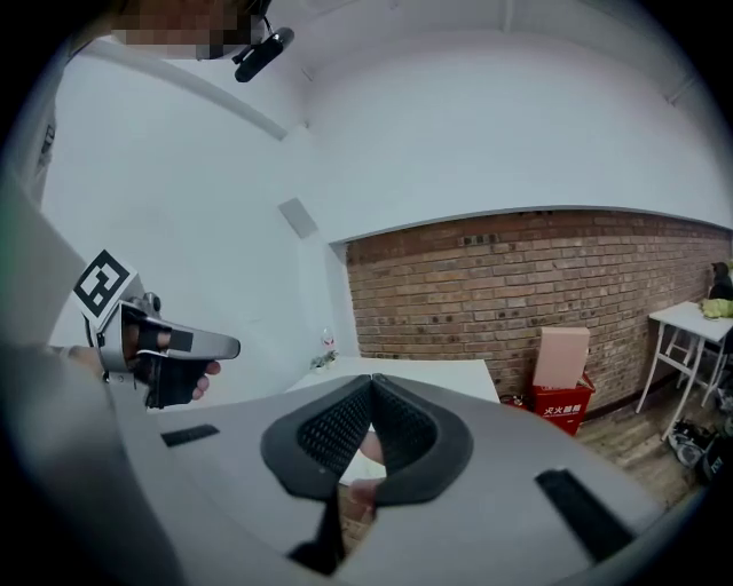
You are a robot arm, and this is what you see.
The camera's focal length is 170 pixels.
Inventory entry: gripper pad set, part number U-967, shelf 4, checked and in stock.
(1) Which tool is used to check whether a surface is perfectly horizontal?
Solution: A spirit level
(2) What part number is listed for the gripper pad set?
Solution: U-967
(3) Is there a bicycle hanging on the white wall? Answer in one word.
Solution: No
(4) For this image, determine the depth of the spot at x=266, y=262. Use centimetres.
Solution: Its depth is about 75.1 centimeters.
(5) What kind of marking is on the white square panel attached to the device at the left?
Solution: It has a black-and-white square marker pattern, like a fiducial tag.
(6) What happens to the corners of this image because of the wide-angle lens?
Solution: They are dark and rounded off.
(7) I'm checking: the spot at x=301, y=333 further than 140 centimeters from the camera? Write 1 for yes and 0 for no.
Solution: 0
